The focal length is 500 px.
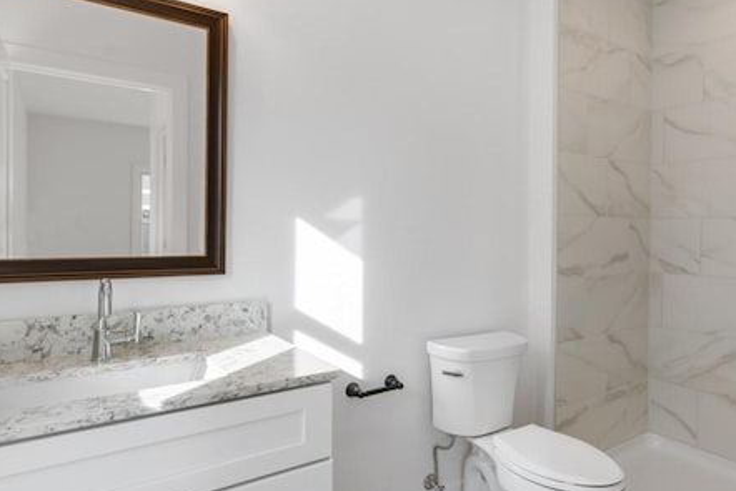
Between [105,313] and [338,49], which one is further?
[338,49]

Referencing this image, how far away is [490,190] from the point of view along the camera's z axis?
7.27ft

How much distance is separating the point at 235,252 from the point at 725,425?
2.43m

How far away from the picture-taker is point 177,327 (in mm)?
1602

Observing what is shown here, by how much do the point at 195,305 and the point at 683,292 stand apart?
7.71ft

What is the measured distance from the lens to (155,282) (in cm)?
159

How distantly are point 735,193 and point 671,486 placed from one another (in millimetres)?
1424

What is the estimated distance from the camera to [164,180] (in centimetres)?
159

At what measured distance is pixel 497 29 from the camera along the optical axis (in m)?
2.21

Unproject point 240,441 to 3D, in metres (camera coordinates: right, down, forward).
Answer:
(-0.29, 0.45, 1.21)

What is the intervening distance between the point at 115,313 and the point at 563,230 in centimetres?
178

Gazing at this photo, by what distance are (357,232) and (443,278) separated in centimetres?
45

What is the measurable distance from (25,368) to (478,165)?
1.70m

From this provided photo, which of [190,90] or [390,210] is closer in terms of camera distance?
[190,90]

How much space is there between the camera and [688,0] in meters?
2.44

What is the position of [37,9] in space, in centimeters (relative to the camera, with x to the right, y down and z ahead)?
(-87, -63, 142)

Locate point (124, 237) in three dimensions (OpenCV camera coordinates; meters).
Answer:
(-0.70, -0.03, 1.55)

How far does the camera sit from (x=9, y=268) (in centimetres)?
141

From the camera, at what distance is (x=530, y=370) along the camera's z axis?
7.62 feet

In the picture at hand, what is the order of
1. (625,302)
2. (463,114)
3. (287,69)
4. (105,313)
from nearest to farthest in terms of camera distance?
(105,313) < (287,69) < (463,114) < (625,302)

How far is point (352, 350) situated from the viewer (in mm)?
1897

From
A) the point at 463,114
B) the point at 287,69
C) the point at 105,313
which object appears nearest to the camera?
the point at 105,313

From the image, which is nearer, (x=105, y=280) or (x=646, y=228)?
(x=105, y=280)
